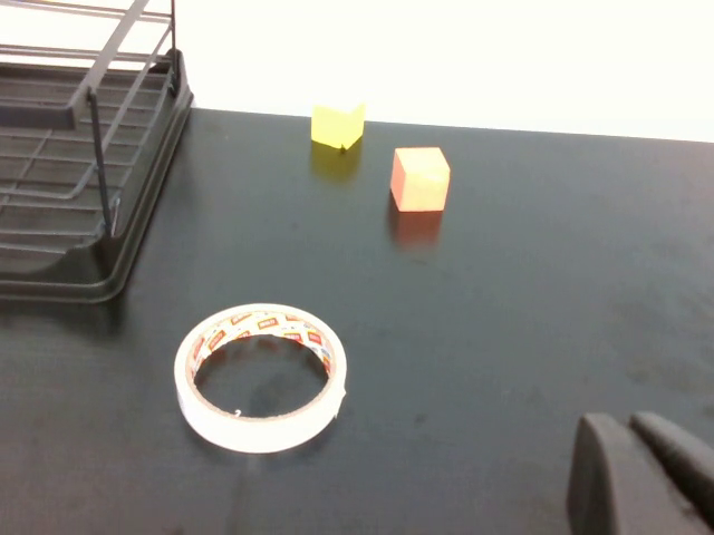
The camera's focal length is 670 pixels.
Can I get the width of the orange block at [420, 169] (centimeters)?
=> 4.7 centimeters
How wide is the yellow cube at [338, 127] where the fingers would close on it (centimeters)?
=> 4.9 centimeters
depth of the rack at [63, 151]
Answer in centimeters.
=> 53.9 centimeters
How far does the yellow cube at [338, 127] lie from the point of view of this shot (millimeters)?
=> 601 millimeters
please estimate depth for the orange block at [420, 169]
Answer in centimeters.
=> 52.9 centimeters
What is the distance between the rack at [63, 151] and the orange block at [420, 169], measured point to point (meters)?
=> 0.282 meters
